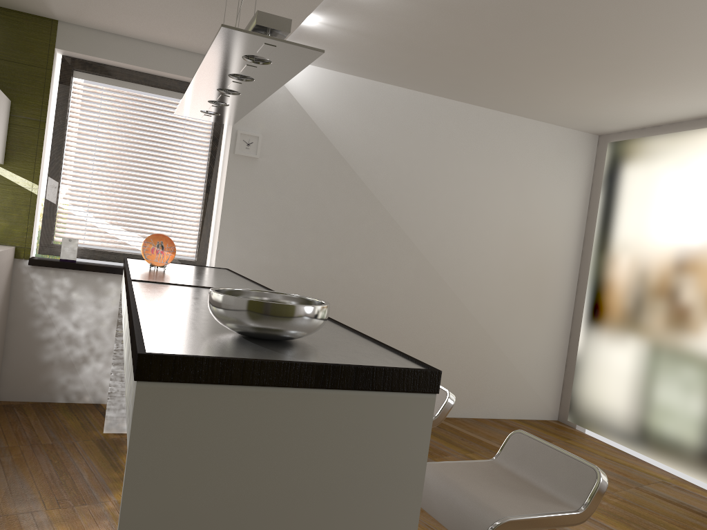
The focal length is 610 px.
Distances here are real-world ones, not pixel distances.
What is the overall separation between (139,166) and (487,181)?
2.92m

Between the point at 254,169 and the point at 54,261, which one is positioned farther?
the point at 254,169

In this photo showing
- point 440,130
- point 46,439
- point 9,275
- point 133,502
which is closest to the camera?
point 133,502

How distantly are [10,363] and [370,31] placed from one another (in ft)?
10.9

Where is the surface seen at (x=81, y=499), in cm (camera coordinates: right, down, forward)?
(-132, 114, 297)

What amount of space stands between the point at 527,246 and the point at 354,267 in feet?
5.61

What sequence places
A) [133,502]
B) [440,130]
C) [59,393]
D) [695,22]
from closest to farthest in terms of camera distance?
[133,502]
[695,22]
[59,393]
[440,130]

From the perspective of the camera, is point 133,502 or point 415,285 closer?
point 133,502

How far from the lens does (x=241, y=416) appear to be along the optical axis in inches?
49.0

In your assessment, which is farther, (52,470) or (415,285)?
(415,285)

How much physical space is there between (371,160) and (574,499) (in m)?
3.63

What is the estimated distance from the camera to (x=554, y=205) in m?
5.69

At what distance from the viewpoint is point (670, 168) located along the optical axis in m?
4.98

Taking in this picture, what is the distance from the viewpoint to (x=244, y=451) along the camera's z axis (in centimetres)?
125

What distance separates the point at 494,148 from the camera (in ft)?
17.8

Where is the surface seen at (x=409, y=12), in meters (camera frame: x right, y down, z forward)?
(0.32, -1.43, 3.48)

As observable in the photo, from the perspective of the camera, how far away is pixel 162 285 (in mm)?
2512

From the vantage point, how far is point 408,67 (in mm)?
4492

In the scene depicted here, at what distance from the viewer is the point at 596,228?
568 cm

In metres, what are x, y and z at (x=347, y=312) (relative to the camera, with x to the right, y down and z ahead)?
(-0.05, 0.39, 5.03)

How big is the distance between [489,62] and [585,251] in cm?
244

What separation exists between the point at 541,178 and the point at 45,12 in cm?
418

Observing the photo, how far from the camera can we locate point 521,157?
5.52 m
